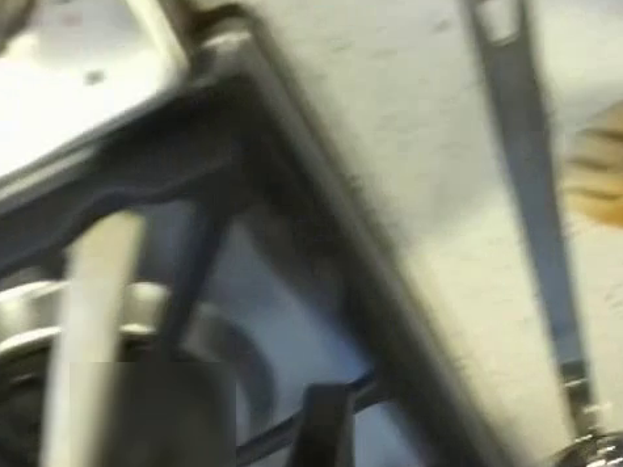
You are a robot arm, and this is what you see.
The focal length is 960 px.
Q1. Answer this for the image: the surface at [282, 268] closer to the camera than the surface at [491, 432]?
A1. Yep.

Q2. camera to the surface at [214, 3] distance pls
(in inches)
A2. 11.8 inches.

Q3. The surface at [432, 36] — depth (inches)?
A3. 12.3 inches.

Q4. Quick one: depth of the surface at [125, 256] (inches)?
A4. 12.5 inches.

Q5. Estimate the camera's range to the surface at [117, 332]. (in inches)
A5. 12.9 inches.

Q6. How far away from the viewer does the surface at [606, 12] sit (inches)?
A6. 12.3 inches.

